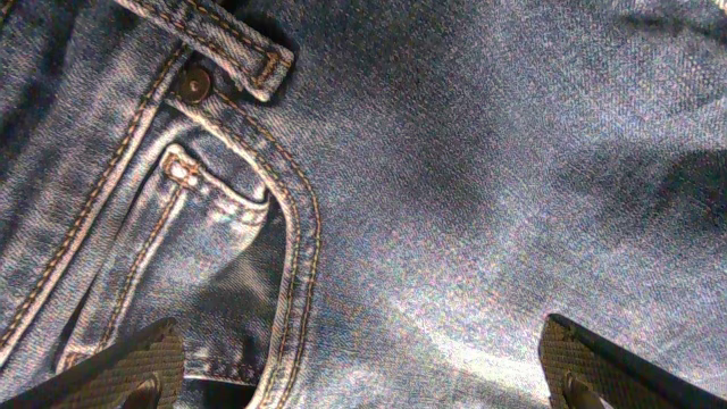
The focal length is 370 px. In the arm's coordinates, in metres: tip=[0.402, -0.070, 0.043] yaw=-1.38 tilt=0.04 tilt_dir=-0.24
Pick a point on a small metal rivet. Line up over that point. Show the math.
Small metal rivet: at (195, 84)
Going straight down, the gripper lands at: (360, 239)
Gap right in the image: about -0.052 m
Gap up in the image: about 0.057 m
Image right, in the arm's axes = (cos(yaw), sin(yaw)) = (cos(-1.38), sin(-1.38)) = (0.190, -0.982)
Image up, in the arm's axes = (-sin(yaw), cos(yaw)) = (0.982, 0.190)
Move = gap right * image right + gap up * image up = -0.052 * (0.190, -0.982) + 0.057 * (0.982, 0.190) = (0.046, 0.062) m
New position = tip + move = (0.402, -0.070) + (0.046, 0.062) = (0.448, -0.008) m
Distance to move = sqrt(0.046^2 + 0.062^2) = 0.077 m
Lined up before moving (within 0.02 m)? 0.077 >= 0.02, so no
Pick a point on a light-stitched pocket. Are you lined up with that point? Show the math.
Light-stitched pocket: at (193, 223)
Going straight down, the gripper lands at: (360, 239)
Gap right in the image: about -0.060 m
Gap up in the image: about 0.010 m
Image right, in the arm's axes = (cos(yaw), sin(yaw)) = (cos(-1.38), sin(-1.38)) = (0.190, -0.982)
Image up, in the arm's axes = (-sin(yaw), cos(yaw)) = (0.982, 0.190)
Move = gap right * image right + gap up * image up = -0.060 * (0.190, -0.982) + 0.010 * (0.982, 0.190) = (-0.002, 0.061) m
New position = tip + move = (0.402, -0.070) + (-0.002, 0.061) = (0.400, -0.009) m
Distance to move = sqrt((-0.002)^2 + 0.061^2) = 0.061 m
Lined up (within 0.02 m)? 0.061 >= 0.02, so no
